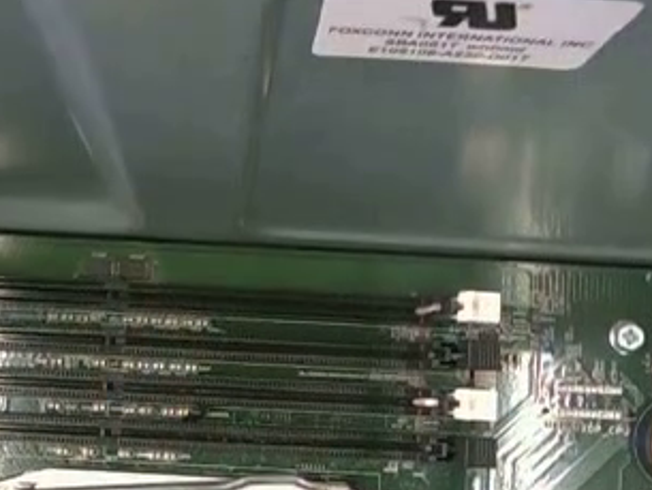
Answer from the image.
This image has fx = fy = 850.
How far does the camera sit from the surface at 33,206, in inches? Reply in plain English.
About 6.9 in from the camera.
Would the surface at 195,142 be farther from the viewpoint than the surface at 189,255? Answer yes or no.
No
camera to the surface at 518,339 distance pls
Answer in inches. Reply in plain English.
Its depth is about 7.9 in.
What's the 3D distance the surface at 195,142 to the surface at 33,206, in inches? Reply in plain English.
Around 2.5 in, point to point.
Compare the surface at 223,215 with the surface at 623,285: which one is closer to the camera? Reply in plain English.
The surface at 223,215 is closest.
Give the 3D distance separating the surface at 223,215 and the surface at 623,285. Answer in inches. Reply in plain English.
It's about 3.8 in.
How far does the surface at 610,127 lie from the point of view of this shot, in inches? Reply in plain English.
The surface at 610,127 sits about 4.8 in away.
